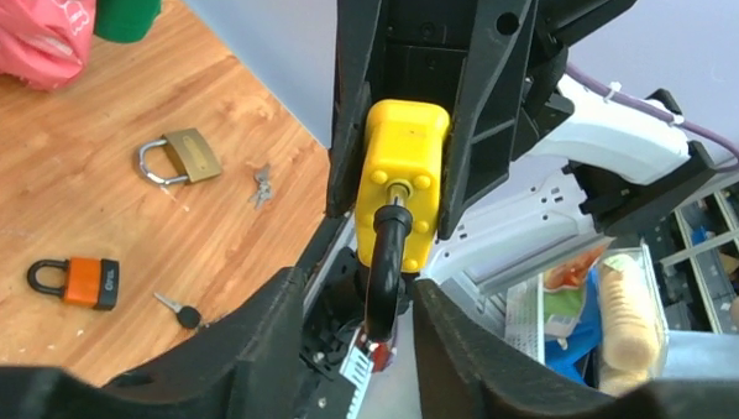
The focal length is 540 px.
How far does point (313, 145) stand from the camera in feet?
2.756

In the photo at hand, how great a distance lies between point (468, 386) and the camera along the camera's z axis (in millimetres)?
73

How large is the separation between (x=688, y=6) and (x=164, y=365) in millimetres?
781

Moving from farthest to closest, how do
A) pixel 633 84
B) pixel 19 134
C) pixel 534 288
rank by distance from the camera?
pixel 534 288
pixel 633 84
pixel 19 134

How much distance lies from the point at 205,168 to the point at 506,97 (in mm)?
494

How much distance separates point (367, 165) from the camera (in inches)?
6.26

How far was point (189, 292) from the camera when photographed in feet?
1.820

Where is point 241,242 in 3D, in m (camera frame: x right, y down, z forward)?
(-0.154, 0.040, 0.639)

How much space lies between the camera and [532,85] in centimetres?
32.3

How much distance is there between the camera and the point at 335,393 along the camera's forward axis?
0.624 meters

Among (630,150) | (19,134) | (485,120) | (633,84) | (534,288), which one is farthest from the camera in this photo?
(534,288)

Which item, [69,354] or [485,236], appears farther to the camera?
[485,236]

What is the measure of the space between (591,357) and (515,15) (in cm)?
83.9

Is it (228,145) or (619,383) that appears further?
(619,383)

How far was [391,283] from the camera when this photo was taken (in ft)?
0.456

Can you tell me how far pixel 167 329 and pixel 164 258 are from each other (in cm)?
7.6

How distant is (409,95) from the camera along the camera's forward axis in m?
0.228

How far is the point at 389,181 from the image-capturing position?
16.0 cm

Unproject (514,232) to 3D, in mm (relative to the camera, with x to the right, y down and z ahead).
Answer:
(151, 25, 561)

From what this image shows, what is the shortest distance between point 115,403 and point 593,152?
440 millimetres

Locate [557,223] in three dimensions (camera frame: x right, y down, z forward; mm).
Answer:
(190, 14, 544)

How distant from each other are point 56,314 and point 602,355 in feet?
2.517

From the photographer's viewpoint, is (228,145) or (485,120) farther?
(228,145)
